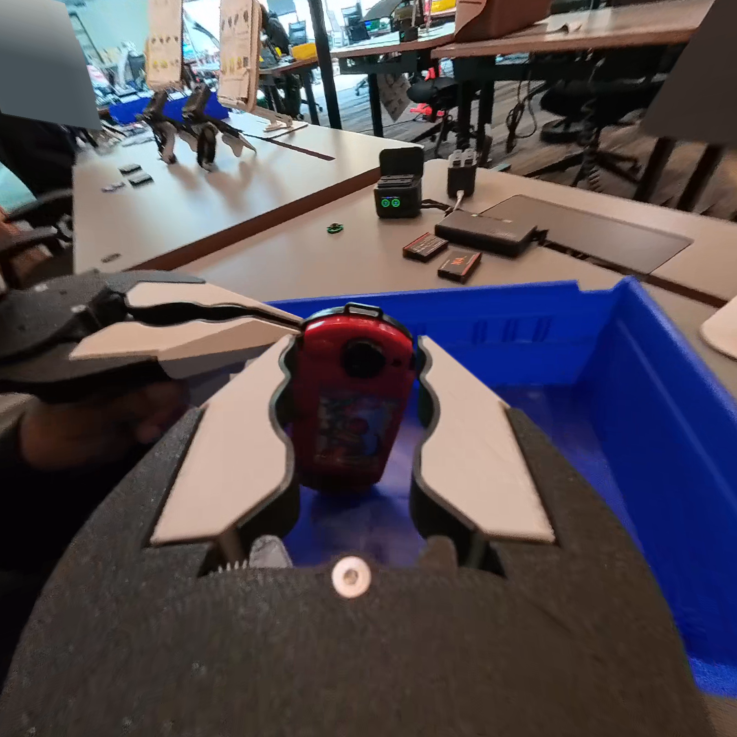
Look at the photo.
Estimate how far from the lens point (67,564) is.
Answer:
The depth is 5.7 cm.
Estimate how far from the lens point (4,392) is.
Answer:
The depth is 14.0 cm.
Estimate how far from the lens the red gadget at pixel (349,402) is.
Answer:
The depth is 17.2 cm.
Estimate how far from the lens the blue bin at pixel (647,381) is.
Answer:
The depth is 20.6 cm.
